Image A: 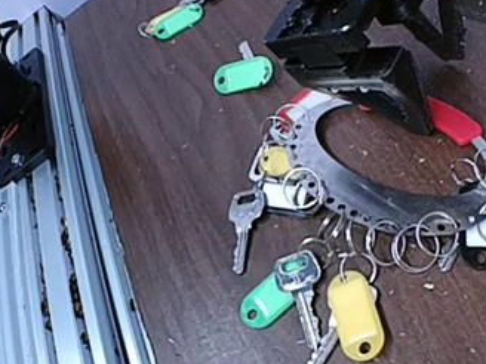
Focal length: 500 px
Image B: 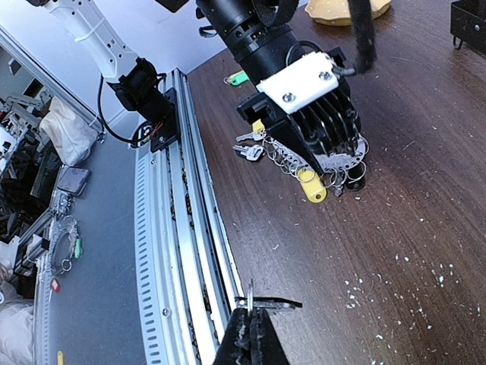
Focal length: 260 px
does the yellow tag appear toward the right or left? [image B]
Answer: right
